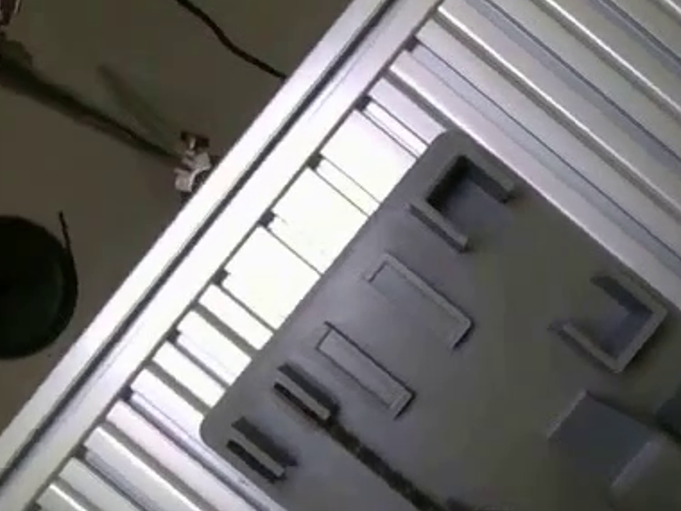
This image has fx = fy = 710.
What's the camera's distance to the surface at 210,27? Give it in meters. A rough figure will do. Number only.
1.22
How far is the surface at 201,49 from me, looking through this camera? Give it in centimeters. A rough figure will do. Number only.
122
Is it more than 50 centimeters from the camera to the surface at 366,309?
No
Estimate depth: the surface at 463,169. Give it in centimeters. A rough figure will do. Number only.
35
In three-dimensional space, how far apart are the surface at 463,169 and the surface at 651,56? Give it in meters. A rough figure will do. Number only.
0.12
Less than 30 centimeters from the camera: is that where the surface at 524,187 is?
No
